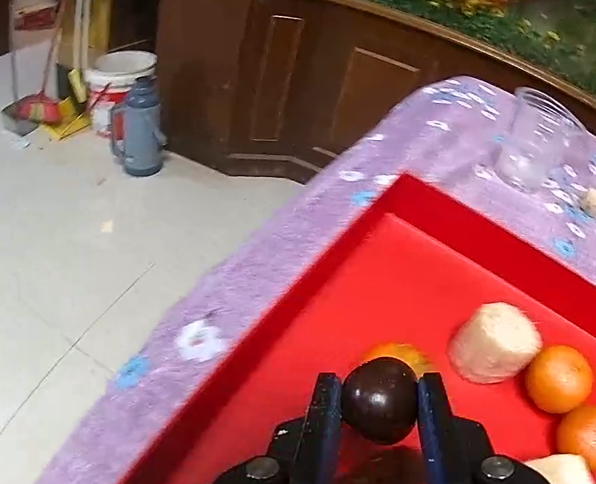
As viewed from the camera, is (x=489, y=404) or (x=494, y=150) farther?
(x=494, y=150)

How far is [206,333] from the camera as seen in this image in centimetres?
19.0

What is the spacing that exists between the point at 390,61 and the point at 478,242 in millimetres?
1205

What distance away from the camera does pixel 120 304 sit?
1.104 metres

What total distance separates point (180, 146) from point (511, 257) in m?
1.589

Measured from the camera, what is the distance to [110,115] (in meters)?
1.552

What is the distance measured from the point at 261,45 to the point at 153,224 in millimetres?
687

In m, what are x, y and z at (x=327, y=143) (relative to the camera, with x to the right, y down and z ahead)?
(0.102, -0.366, 1.556)

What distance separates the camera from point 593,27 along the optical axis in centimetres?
96.8

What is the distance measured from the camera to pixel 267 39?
1.320 meters

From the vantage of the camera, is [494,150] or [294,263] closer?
[294,263]

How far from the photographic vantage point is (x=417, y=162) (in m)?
0.348

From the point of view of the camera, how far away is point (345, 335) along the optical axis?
0.192 m

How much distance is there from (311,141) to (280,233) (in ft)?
4.510

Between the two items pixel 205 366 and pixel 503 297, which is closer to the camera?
pixel 205 366

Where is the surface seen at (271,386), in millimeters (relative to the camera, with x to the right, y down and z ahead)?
(-12, 58, 165)

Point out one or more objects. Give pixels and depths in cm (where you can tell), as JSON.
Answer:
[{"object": "dark purple round fruit", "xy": [380, 409], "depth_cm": 10.8}, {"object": "red tray", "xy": [313, 279]}]

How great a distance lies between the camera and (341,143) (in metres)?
1.528
